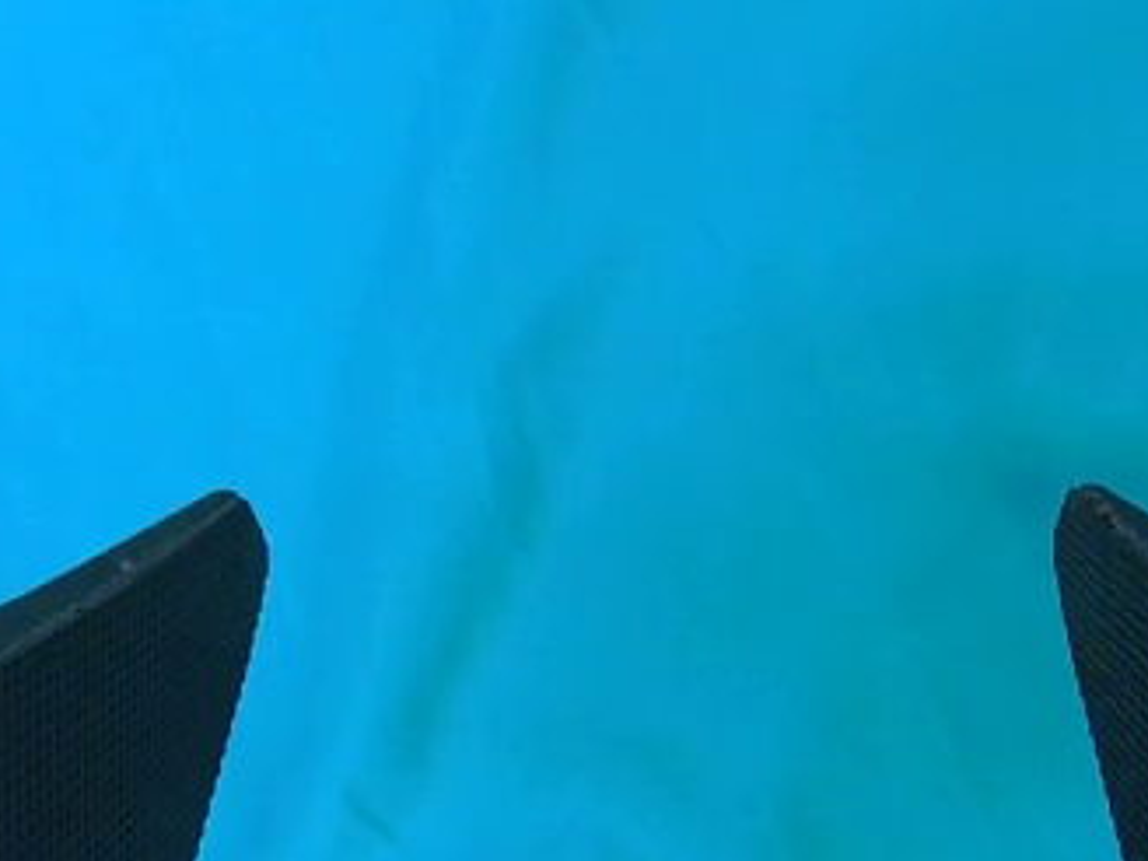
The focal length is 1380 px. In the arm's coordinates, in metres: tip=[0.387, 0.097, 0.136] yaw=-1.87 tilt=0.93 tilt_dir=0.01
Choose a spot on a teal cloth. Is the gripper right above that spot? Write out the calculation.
Teal cloth: at (663, 54)
Going straight down, the gripper lands at: (921, 441)
Offset right in the picture: about -0.051 m
Offset up in the picture: about 0.077 m
Picture right, in the arm's axes = (cos(yaw), sin(yaw)) = (cos(-1.87), sin(-1.87)) = (-0.295, -0.956)
Picture up, in the arm's axes = (-sin(yaw), cos(yaw)) = (0.956, -0.295)
Move = offset right * picture right + offset up * picture up = -0.051 * (-0.295, -0.956) + 0.077 * (0.956, -0.295) = (0.089, 0.026) m
Target = tip + move = (0.387, 0.097) + (0.089, 0.026) = (0.476, 0.123) m
Length of the move = sqrt(0.089^2 + 0.026^2) = 0.093 m
Lined up (within 0.02 m)? 0.093 >= 0.02, so no
